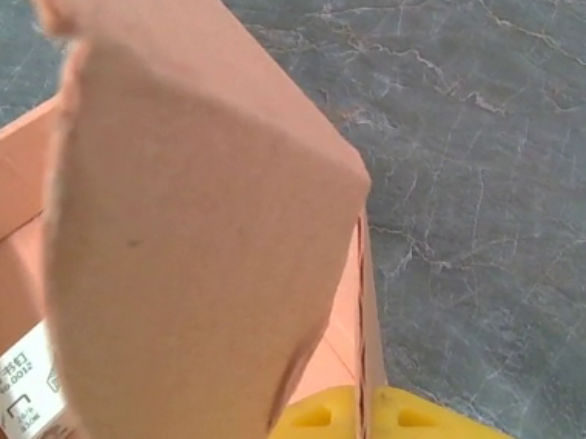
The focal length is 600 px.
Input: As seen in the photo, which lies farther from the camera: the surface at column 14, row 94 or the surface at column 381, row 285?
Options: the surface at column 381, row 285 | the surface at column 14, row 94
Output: the surface at column 14, row 94
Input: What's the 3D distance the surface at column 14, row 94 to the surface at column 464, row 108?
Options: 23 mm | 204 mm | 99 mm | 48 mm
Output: 204 mm
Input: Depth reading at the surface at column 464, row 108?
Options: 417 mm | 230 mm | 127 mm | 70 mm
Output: 230 mm
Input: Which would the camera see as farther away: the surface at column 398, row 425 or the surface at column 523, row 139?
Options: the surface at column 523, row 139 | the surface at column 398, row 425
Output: the surface at column 523, row 139
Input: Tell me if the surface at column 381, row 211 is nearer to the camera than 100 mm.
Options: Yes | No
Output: No
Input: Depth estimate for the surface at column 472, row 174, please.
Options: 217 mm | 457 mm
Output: 217 mm
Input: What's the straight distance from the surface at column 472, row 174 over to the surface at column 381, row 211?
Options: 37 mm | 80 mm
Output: 37 mm
